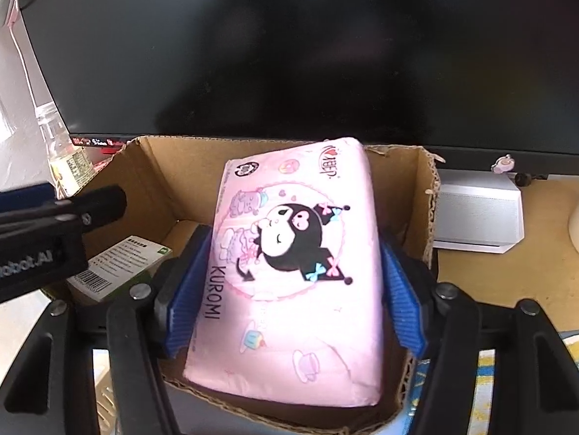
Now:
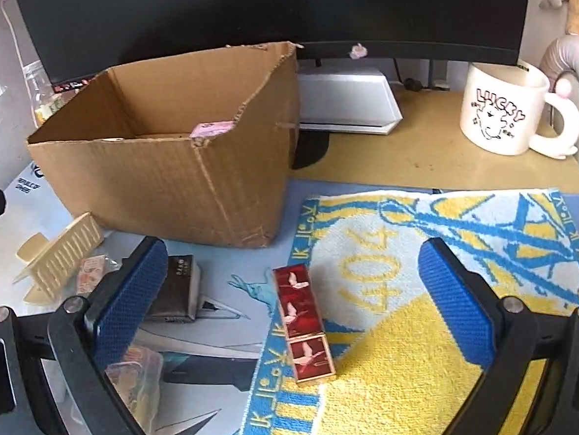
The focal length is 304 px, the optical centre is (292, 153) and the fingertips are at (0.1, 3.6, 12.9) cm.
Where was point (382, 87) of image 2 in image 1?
[514, 205]
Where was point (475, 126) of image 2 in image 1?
out of view
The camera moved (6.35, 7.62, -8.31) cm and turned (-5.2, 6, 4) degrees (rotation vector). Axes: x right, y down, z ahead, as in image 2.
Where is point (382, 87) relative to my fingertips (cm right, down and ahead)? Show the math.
In image 1: (514, 205)
Lens distortion: too large to triangulate
Depth by eye ~ 28.6 cm
Right of the camera ~ 8.9 cm
Down from the camera ~ -6.5 cm
Offset = (right, down, depth) - fingertips = (8.9, -6.5, 28.6) - (0.1, 3.6, 12.9) = (8.8, -10.1, 15.7) cm
If I closed now, would that point be between the fingertips? no
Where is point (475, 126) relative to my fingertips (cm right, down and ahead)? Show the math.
In image 1: out of view, so can't triangulate
Depth by eye ~ 28.0 cm
Right of the camera ~ 19.5 cm
Down from the camera ~ -2.9 cm
Offset = (right, down, depth) - fingertips = (19.5, -2.9, 28.0) - (0.1, 3.6, 12.9) = (19.4, -6.5, 15.1) cm
If I closed now, would that point be between the fingertips? no
